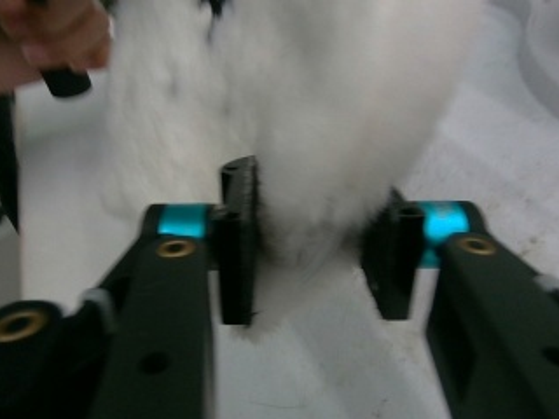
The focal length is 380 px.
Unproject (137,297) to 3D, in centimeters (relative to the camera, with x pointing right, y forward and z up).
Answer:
(-2.3, 6.1, -1.4)

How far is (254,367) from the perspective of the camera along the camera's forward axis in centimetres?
14.3

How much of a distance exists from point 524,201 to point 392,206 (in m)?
0.10

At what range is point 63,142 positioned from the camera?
0.952 ft

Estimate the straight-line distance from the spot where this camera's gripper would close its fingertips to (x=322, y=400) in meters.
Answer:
0.06

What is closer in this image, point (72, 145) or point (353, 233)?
point (353, 233)

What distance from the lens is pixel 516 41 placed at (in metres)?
0.22

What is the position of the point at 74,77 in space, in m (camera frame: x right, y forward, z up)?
(-0.131, 0.239, 0.084)

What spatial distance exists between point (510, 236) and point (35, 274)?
0.773 ft

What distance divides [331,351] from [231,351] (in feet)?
0.13

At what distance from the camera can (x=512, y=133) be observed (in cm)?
17.8

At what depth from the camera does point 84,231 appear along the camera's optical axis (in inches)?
8.70

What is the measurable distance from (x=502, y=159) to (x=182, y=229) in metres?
0.15

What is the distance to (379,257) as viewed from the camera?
0.09 m

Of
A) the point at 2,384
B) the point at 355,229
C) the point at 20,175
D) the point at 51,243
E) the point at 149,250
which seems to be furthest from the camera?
the point at 20,175

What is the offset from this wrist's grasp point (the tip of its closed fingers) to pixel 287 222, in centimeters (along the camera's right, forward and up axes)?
(-0.5, -1.6, 0.3)

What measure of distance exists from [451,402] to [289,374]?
7.6 cm

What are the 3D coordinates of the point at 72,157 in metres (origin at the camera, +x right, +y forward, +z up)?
(-0.151, 0.274, 0.038)

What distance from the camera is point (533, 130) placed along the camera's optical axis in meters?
0.17

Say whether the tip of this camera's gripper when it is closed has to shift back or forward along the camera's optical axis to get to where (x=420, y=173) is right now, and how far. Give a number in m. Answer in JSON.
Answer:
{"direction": "forward", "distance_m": 0.065}

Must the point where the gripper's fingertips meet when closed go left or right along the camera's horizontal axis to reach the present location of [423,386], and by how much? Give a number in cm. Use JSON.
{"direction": "right", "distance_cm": 4.0}

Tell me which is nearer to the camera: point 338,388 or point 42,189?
point 338,388

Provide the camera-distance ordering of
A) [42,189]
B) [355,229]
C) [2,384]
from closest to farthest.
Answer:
[2,384]
[355,229]
[42,189]

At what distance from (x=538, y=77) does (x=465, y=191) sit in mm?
73

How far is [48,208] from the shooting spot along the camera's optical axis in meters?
0.24

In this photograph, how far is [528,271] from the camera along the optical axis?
0.224 feet

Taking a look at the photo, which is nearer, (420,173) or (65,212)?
(420,173)
